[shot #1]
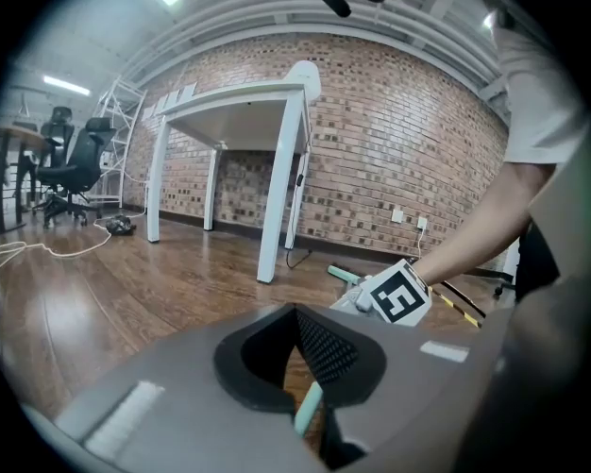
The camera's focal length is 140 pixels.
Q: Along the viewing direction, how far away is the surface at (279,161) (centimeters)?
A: Approx. 43.6 cm.
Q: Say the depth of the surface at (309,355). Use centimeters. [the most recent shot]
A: Approx. 8.1 cm.
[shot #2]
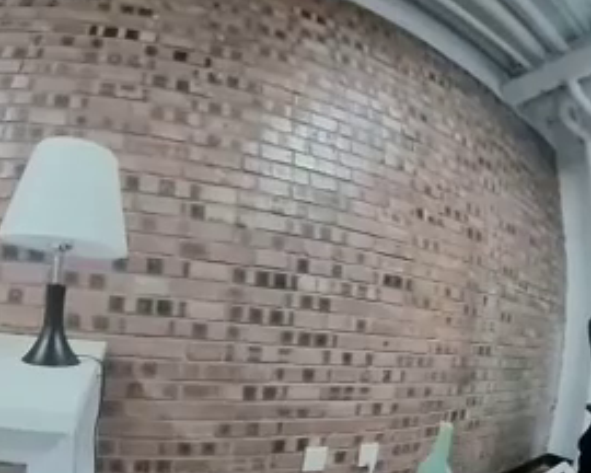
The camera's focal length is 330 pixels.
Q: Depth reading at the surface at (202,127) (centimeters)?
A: Approx. 104.9 cm.
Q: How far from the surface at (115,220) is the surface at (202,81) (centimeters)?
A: Approx. 79.4 cm.
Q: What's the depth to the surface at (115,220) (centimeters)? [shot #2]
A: Approx. 46.8 cm.
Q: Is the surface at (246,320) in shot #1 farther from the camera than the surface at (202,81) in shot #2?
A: No.
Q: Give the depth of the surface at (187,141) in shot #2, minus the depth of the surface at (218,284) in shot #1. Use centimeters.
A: 56.7 cm.
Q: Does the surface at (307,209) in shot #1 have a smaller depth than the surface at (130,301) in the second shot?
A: No.
